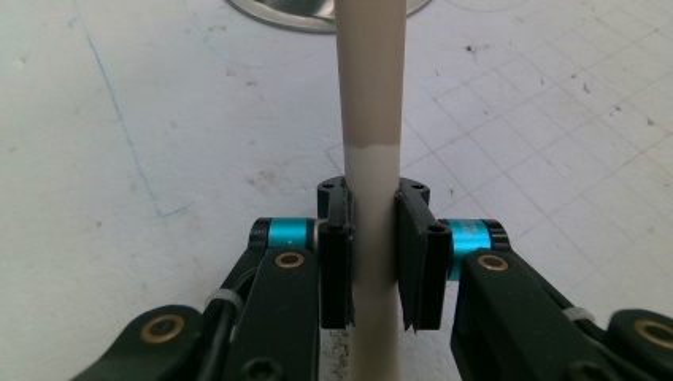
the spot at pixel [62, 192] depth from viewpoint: 140 millimetres.
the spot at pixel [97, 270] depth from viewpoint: 124 millimetres.
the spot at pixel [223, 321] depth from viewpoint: 61 millimetres.
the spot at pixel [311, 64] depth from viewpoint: 176 millimetres.
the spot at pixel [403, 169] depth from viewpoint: 146 millimetres.
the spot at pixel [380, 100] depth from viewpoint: 76 millimetres.
